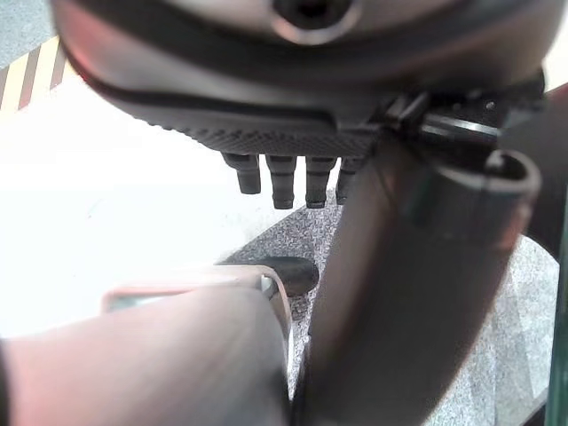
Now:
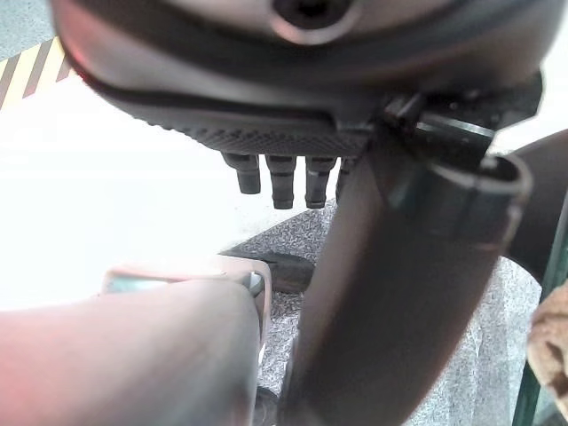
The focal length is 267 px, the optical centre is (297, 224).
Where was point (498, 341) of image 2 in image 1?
[509, 313]
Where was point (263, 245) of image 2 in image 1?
[258, 250]
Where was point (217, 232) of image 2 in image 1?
[210, 244]
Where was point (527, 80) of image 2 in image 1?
on the gripper
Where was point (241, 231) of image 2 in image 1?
[234, 239]
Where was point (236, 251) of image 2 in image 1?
[231, 261]
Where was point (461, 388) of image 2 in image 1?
[478, 366]
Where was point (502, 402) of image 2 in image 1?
[521, 374]
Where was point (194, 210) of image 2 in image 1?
[182, 224]
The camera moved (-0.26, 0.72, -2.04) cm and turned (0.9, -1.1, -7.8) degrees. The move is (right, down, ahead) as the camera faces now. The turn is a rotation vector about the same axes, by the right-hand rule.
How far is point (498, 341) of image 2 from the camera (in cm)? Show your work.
In image 1: (509, 313)
Lens distortion: small
Without the rotation = (509, 313) rotated by (-0.9, 1.1, 7.8) degrees = (504, 348)
Parallax in y = 348 - 341 = 7 px, too small to triangulate
Estimated depth ~ 57.8 cm
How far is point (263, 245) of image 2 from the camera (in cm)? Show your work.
In image 1: (258, 250)
Lens distortion: small
Without the rotation = (258, 250) rotated by (-0.9, 1.1, 7.8) degrees = (260, 249)
Parallax in y = 249 - 245 = 4 px, too small to triangulate
Estimated depth ~ 53.1 cm
